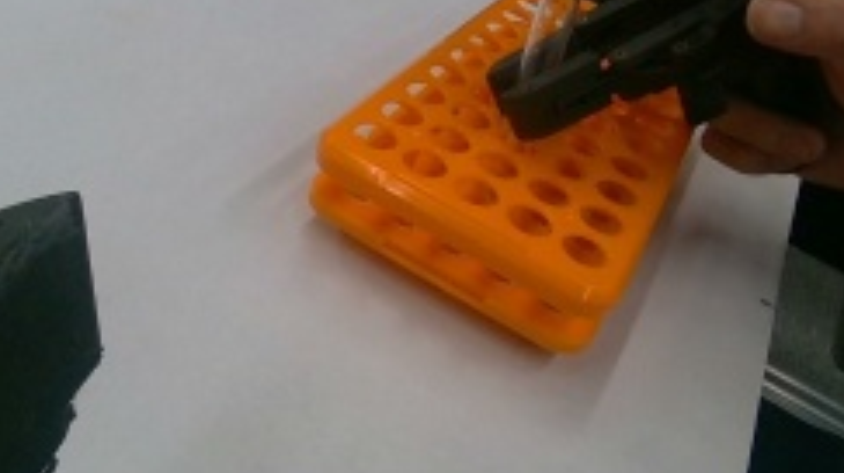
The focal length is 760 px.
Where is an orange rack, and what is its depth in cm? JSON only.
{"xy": [515, 220], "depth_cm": 28.0}
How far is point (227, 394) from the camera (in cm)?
24.5
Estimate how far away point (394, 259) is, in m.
0.29
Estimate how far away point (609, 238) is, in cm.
27.7
